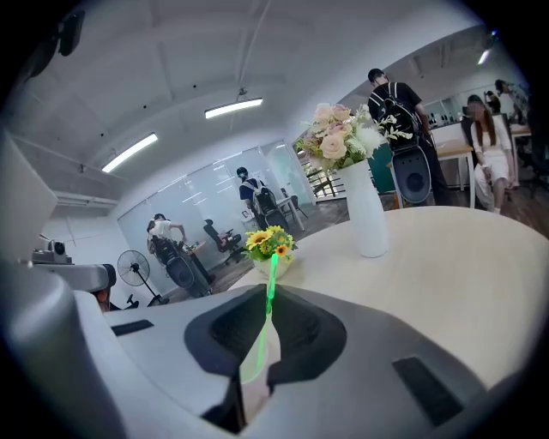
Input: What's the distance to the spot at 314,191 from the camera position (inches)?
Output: 151.8
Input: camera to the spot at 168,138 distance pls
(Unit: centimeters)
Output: 230.8
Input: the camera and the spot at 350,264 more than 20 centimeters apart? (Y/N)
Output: Y.
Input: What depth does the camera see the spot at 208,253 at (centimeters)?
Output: 283.5
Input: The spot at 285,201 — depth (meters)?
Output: 2.445
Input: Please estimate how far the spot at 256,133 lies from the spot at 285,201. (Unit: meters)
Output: 2.253
